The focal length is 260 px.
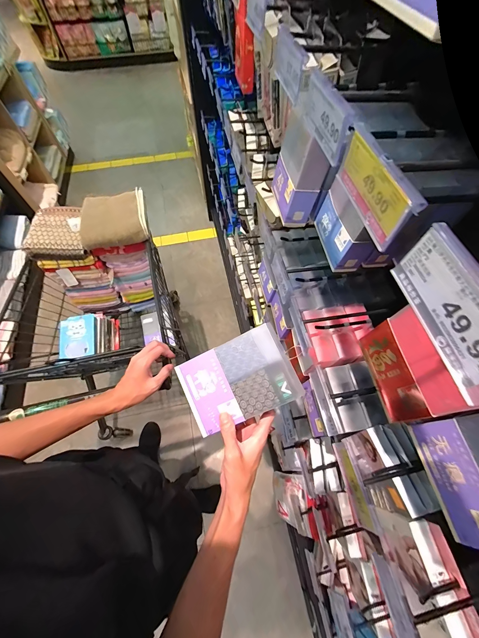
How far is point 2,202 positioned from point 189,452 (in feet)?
5.99

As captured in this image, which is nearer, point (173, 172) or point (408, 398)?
point (408, 398)

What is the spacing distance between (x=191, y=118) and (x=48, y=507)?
197.5 cm

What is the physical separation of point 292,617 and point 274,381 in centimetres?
137.5

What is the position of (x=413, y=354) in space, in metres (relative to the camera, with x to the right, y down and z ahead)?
(0.186, 0.038, 0.274)

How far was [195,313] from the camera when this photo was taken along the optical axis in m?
1.64

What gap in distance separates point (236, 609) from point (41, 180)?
2.80m

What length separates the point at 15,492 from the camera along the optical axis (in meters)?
0.26

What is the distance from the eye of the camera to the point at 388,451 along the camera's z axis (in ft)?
1.33

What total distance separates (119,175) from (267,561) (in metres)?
2.92

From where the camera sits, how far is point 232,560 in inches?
12.75

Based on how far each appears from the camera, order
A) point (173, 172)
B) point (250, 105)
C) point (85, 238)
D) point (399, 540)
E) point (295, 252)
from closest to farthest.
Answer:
point (399, 540)
point (295, 252)
point (85, 238)
point (250, 105)
point (173, 172)

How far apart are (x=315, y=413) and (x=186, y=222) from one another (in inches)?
73.49

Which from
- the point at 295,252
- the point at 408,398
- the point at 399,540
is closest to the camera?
the point at 408,398

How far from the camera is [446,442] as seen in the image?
0.26 meters

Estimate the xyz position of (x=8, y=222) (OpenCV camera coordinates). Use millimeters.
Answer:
(-1440, -601, 1593)

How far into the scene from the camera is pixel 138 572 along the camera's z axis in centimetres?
30.5

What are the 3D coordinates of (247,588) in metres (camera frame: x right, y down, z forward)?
(0.034, 1.165, 1.106)

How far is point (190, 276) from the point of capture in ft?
5.93

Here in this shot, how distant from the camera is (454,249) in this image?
5.90 inches

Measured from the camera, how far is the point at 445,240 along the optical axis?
154mm

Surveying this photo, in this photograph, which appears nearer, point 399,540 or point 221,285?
point 399,540

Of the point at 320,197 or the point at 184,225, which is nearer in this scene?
the point at 320,197
